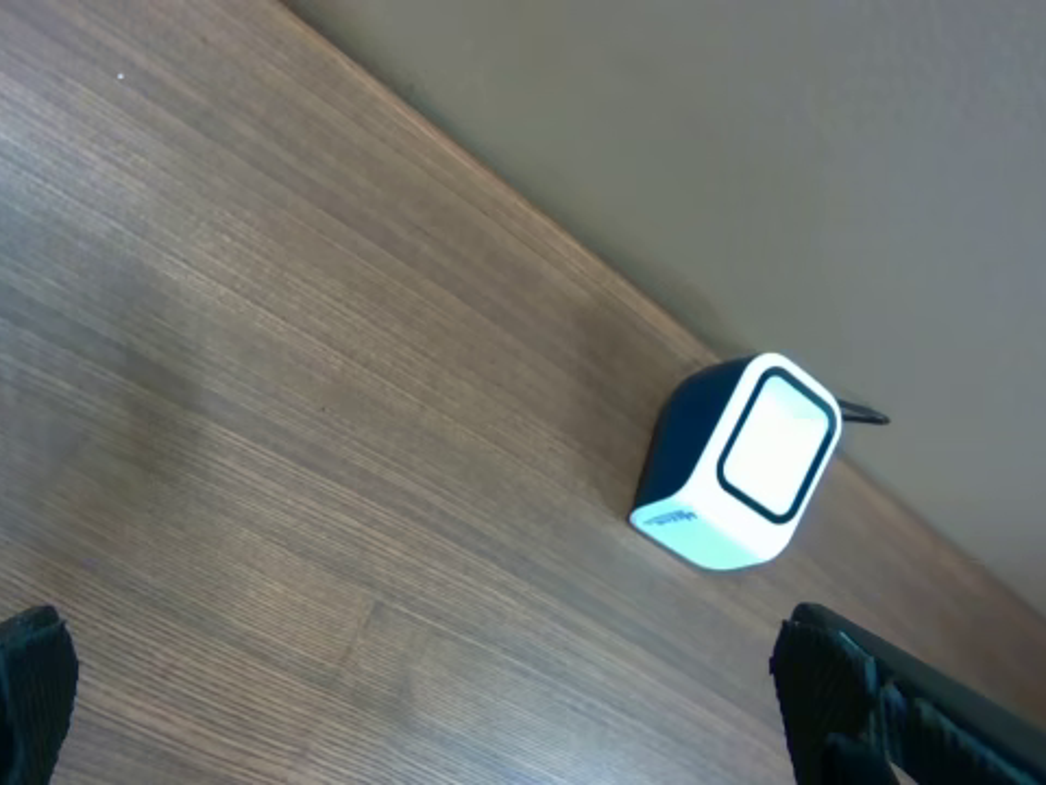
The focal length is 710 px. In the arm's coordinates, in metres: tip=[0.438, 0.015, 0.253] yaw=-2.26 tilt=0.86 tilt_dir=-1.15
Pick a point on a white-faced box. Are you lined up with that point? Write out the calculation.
White-faced box: at (739, 463)
Going straight down, the gripper lands at: (158, 613)
Gap right in the image ≈ 0.312 m
Gap up in the image ≈ 0.089 m
Image right, in the arm's axes = (cos(yaw), sin(yaw)) = (cos(-2.26), sin(-2.26)) = (-0.636, -0.772)
Image up, in the arm's axes = (-sin(yaw), cos(yaw)) = (0.772, -0.636)
Move = gap right * image right + gap up * image up = 0.312 * (-0.636, -0.772) + 0.089 * (0.772, -0.636) = (-0.130, -0.297) m
Goal = tip + move = (0.438, 0.015) + (-0.130, -0.297) = (0.308, -0.282) m
Distance to move = sqrt((-0.130)^2 + (-0.297)^2) = 0.324 m
Lined up (within 0.02 m)? 0.324 >= 0.02, so no
